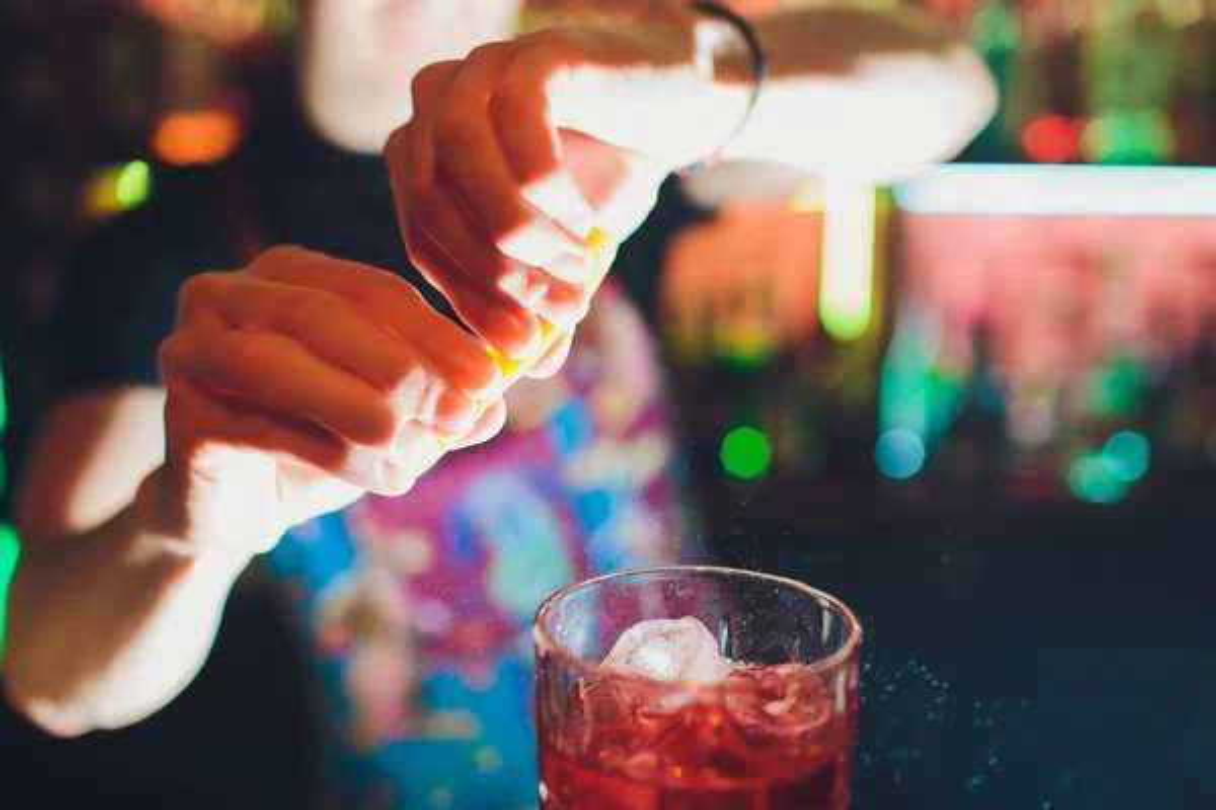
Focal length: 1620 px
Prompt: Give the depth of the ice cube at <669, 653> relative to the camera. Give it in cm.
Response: About 44.8 centimetres from the camera.

